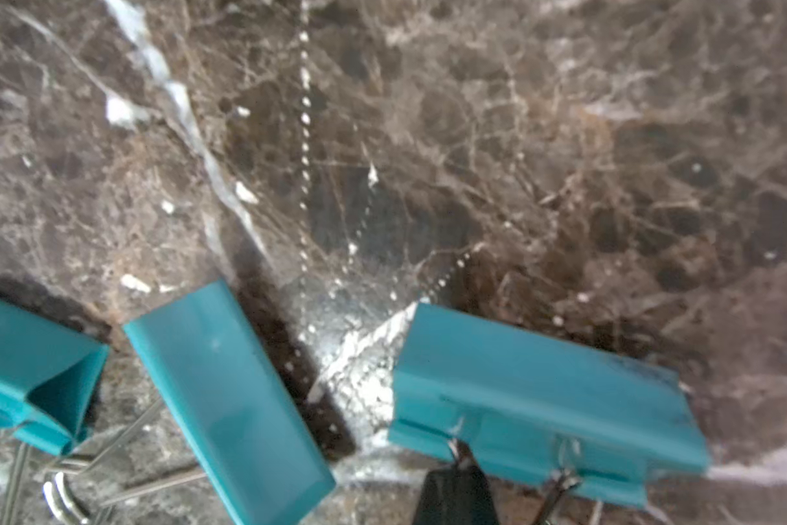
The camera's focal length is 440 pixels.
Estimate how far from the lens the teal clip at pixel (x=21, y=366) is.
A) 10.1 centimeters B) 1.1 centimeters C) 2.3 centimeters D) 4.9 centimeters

A

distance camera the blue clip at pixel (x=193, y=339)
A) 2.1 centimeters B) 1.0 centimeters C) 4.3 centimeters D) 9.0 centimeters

D

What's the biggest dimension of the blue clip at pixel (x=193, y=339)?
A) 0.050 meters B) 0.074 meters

A

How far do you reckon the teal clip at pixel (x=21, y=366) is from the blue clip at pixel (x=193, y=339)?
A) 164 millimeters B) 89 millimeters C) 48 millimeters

C

